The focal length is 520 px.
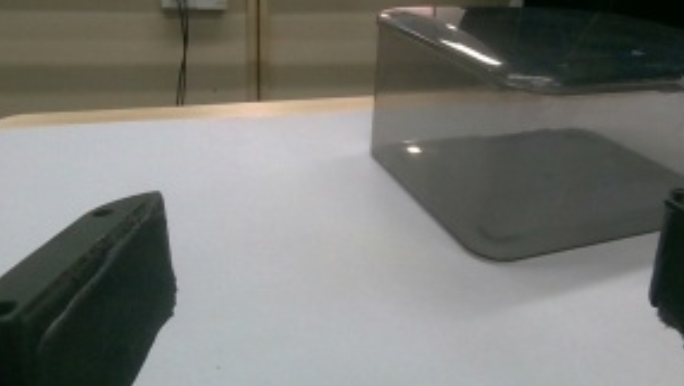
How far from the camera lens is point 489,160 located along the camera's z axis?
254 mm

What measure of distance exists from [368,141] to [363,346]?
219 millimetres

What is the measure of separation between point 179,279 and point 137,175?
0.119m

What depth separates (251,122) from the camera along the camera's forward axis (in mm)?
430

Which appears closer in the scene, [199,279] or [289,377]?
[289,377]

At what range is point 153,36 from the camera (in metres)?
1.379

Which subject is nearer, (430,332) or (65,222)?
(430,332)

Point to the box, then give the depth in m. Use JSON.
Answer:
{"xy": [570, 148], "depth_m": 0.250}

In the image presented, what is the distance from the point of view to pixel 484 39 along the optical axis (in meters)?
0.282

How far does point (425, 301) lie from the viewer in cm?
24.5

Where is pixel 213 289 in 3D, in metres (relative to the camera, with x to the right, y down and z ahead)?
(-0.060, 0.045, 0.245)

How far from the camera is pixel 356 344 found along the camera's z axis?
219 mm

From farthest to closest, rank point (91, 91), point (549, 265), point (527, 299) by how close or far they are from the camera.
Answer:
point (91, 91) → point (549, 265) → point (527, 299)

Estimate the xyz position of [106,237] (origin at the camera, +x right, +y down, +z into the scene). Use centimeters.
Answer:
(-3.5, 0.6, 7.8)

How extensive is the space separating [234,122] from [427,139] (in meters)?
0.186

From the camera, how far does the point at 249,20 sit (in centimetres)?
145.9

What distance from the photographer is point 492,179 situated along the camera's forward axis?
256mm

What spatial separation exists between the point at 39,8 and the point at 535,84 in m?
1.376
